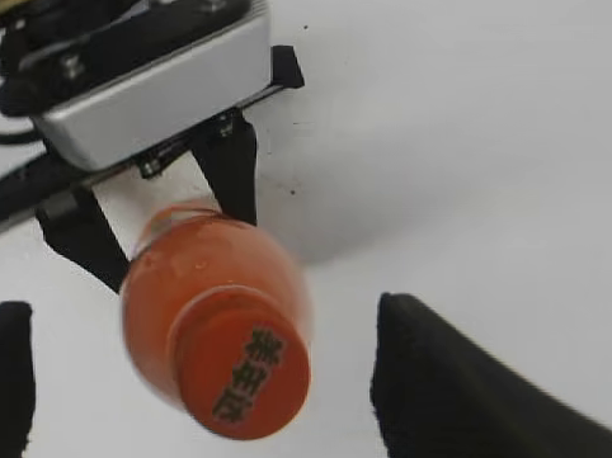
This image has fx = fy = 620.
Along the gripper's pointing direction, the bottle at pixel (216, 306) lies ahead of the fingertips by 20 mm.
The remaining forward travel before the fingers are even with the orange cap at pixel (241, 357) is 9 mm.
